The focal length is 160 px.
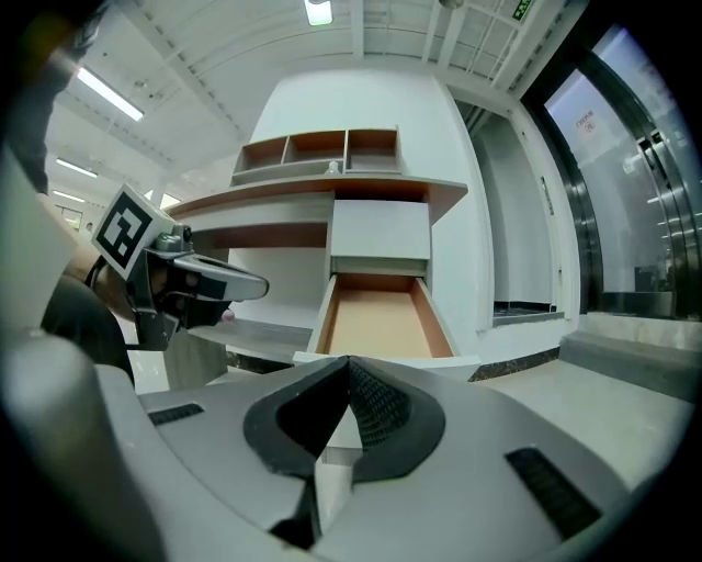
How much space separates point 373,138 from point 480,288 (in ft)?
3.138

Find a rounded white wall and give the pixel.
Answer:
(440, 109)

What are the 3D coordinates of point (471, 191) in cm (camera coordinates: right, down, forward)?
(67.1, -48.0, 74.5)

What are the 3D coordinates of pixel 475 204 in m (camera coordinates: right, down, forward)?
(0.682, -0.399, 0.740)

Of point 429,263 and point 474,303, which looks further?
point 474,303

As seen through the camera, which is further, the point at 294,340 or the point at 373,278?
the point at 294,340

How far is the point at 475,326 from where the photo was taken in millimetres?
714

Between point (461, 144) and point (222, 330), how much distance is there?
5.382ft

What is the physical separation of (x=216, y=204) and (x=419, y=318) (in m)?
0.598

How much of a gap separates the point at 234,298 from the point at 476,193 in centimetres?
113.0

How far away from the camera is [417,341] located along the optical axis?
0.869ft

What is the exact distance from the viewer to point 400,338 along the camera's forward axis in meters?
0.273

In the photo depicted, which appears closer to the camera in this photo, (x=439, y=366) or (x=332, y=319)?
(x=439, y=366)

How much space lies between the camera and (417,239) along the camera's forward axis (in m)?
0.313

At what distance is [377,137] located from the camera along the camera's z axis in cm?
71.2

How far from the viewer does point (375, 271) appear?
346mm

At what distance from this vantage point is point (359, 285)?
0.396 metres

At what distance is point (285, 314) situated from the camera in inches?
29.71
